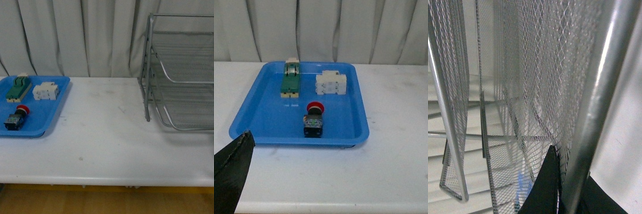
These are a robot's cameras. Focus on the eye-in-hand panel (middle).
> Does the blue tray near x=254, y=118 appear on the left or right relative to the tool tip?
left
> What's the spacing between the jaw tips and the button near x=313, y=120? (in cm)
36.6
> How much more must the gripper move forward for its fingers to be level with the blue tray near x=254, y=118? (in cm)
32.9
